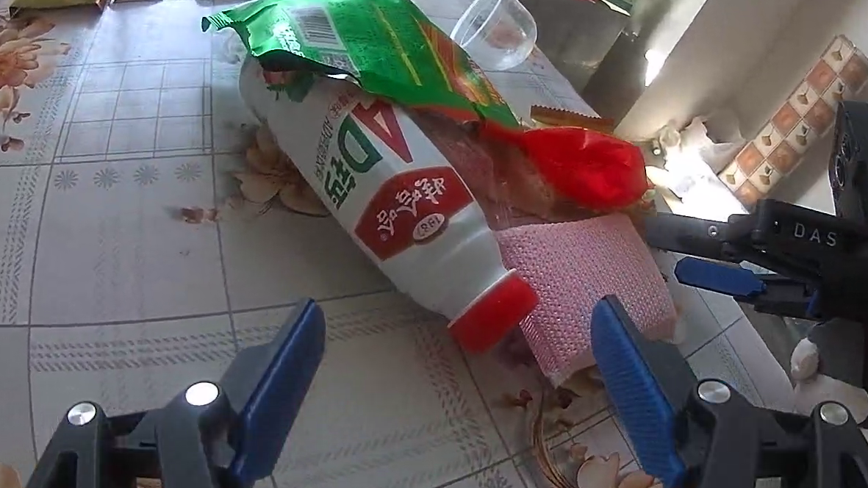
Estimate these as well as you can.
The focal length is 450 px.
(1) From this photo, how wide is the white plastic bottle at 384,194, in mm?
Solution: Approximately 56 millimetres.
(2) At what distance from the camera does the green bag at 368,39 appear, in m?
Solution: Approximately 0.223 metres.
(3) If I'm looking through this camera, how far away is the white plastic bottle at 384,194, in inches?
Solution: Approximately 7.3 inches.
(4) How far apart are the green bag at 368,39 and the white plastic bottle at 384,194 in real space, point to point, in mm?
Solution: Approximately 90 millimetres.
